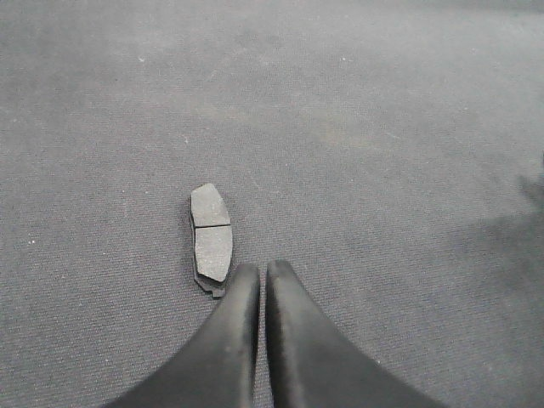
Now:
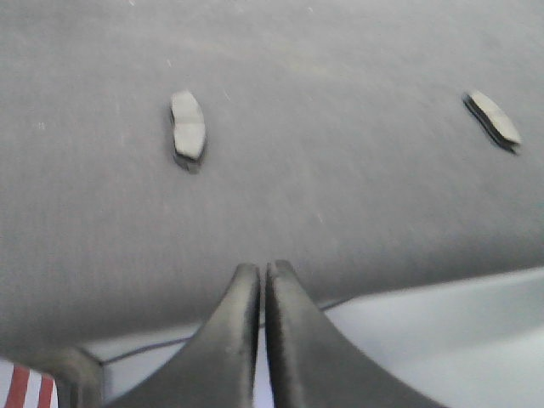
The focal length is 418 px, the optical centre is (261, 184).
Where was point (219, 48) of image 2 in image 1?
[244, 116]
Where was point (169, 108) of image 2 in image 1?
[188, 207]
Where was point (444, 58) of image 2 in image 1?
[498, 118]
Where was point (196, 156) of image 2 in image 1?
[222, 278]
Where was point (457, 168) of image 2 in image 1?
[532, 273]
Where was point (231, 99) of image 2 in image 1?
[260, 186]
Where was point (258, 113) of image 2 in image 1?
[293, 205]
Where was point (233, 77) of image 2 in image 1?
[261, 156]
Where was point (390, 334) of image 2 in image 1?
hidden
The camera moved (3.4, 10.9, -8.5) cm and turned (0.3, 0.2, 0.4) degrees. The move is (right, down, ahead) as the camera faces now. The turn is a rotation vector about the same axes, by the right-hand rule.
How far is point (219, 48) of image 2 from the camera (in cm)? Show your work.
Same point in image 1: (244, 116)
Lens distortion: small
Corrected for the turn = (244, 116) rotated by (-0.3, -0.2, -0.4) degrees = (242, 118)
Disparity in y = 118 - 48 = 70 px
Pixels from centre = 118 - 184 = -66 px
Depth = (focal length * move down - pixels from centre * move ahead) / disparity = (418 * 10.9 - (-66) * (-8.5)) / 70 = (4556.2 - 561) / 70 = 3995.2 / 70 = 57.1 cm
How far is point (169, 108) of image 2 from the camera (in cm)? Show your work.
Same point in image 1: (188, 207)
Lens distortion: small
Corrected for the turn = (188, 207) rotated by (-0.3, -0.2, -0.4) degrees = (187, 210)
Disparity in y = 210 - 108 = 102 px
Pixels from centre = 210 - 184 = 26 px
Depth = (focal length * move down - pixels from centre * move ahead) / disparity = (418 * 10.9 - 26 * (-8.5)) / 102 = (4556.2 - (-221)) / 102 = 4777.2 / 102 = 46.8 cm
